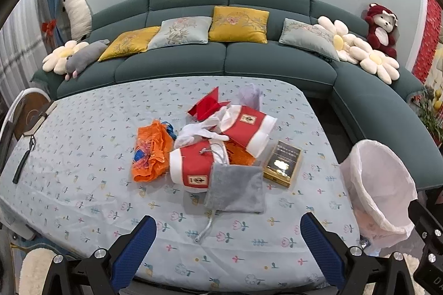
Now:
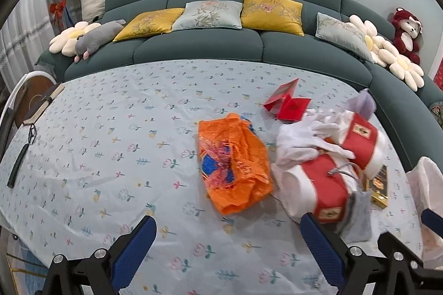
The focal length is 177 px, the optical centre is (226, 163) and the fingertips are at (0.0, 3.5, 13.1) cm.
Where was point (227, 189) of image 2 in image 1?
[146, 169]
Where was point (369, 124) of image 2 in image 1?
[257, 113]
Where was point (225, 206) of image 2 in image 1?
[136, 176]
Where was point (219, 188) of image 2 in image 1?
[141, 169]
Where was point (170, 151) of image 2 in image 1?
[120, 149]
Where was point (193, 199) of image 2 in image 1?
[126, 176]
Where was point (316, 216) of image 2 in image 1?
[186, 181]
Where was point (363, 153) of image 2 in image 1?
[244, 136]
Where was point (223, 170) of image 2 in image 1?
[147, 158]
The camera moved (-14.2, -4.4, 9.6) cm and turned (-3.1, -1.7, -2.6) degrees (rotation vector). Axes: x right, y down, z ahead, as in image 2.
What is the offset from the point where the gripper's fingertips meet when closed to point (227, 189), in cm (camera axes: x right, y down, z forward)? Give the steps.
Match in image 1: (146, 169)
Lens distortion: too large to triangulate
Depth by eye ≈ 20.6 cm
Right of the camera = (x − centre x) × depth / focal length = (227 − 226) × 20.6 / 177 = 0.1 cm
Down from the camera = (y − centre y) × depth / focal length = (189 − 163) × 20.6 / 177 = 3.0 cm
From the fingertips = (right, down, depth) − fingertips = (0.1, 3.0, 20.6) − (0.0, 3.5, 13.1) = (0.1, -0.5, 7.5) cm
Between the fingers? no
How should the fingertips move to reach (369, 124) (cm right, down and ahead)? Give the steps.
Match in image 1: (257, 113)
Lens distortion: too large to triangulate
Depth by eye ≈ 19.1 cm
Right of the camera ≈ 20.7 cm
Down from the camera ≈ -5.6 cm
From the fingertips = (right, down, depth) − fingertips = (20.7, -5.6, 19.1) − (0.0, 3.5, 13.1) = (20.7, -9.1, 6.0) cm
Between the fingers? no
